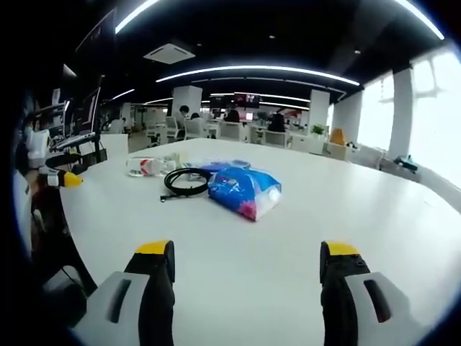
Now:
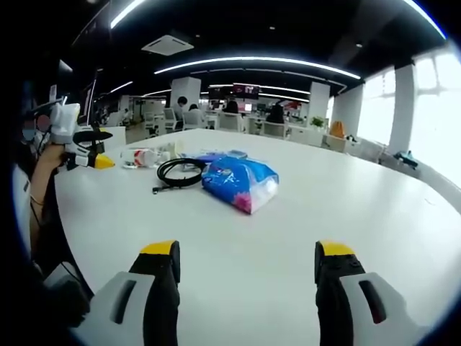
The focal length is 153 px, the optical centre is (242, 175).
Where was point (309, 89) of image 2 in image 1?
[309, 97]
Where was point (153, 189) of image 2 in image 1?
[161, 198]
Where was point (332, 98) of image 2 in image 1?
[332, 105]
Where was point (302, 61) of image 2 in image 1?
[301, 69]
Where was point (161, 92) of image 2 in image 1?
[163, 100]
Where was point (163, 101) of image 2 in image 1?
[165, 110]
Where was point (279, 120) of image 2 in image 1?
[280, 128]
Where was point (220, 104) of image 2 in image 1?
[222, 113]
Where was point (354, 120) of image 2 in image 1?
[354, 126]
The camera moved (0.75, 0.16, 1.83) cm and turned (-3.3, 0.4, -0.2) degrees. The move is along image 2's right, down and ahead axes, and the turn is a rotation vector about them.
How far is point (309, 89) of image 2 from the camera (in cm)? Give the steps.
In image 1: (309, 97)
Lens distortion: too large to triangulate
Estimated depth ≈ 461.8 cm
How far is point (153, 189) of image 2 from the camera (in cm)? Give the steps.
In image 1: (161, 198)
Lens distortion: too large to triangulate
Estimated depth ≈ 29.1 cm
